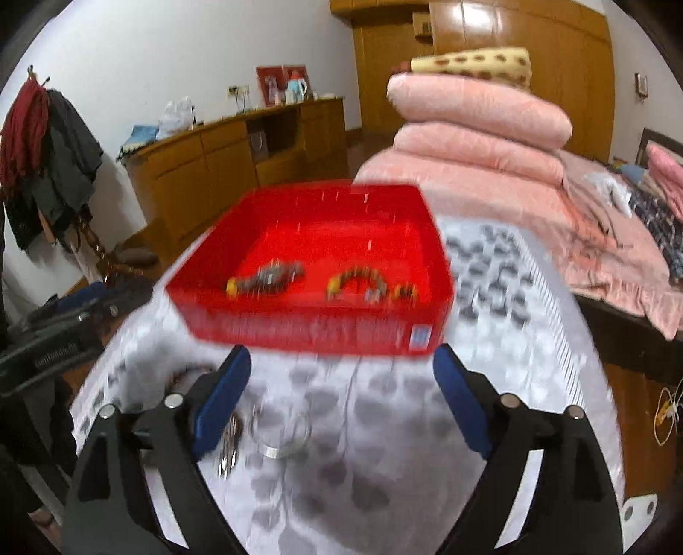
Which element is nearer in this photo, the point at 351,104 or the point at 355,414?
the point at 355,414

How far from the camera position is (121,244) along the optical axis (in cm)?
128.2

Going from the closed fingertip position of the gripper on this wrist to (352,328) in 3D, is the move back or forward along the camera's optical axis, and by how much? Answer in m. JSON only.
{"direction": "forward", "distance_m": 0.057}

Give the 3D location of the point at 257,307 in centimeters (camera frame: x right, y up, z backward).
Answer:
(-6.2, -2.0, -18.4)

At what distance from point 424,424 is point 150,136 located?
188.2cm

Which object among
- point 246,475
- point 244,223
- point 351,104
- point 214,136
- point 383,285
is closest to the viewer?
point 246,475

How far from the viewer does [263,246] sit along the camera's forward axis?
1.207ft

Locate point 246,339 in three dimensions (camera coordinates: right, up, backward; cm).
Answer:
(-8.4, -5.2, -21.4)

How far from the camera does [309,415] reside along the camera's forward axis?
0.579 feet

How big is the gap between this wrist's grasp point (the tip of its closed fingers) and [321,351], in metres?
0.086

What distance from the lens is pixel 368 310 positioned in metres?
0.171

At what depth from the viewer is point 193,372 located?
0.207m

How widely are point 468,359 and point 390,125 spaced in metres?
3.895

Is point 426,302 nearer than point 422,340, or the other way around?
point 426,302

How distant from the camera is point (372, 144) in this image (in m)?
2.810

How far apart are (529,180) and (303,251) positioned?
787 mm

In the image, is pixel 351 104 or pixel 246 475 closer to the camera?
pixel 246 475

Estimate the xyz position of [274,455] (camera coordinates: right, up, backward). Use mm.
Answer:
(-48, -124, -151)

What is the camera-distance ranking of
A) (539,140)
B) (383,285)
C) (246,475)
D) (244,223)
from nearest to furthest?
(246,475) < (383,285) < (244,223) < (539,140)

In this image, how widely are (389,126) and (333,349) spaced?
3.914 meters

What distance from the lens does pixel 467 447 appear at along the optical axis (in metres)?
0.141

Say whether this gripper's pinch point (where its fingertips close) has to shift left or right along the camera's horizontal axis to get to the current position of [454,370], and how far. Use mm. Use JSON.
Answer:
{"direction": "right", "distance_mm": 41}

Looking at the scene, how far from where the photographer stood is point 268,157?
1826 mm

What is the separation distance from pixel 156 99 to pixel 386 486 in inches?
86.12

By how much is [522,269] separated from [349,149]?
2.802m

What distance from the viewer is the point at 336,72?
2650 mm

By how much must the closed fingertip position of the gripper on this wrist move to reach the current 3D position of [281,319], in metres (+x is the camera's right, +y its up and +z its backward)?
(-0.046, 0.007, -0.060)
